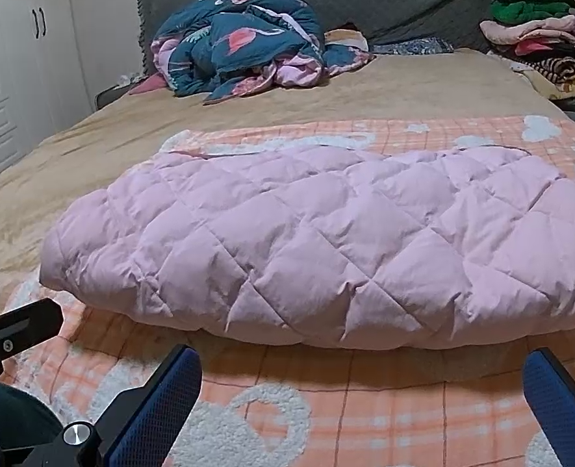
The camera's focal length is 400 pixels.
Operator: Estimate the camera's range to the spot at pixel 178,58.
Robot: 164.1 centimeters.
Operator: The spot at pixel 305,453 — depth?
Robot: 27.5 centimeters.
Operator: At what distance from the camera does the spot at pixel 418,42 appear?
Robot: 183.0 centimeters.
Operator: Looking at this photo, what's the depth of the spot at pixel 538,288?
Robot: 24.0 centimeters.
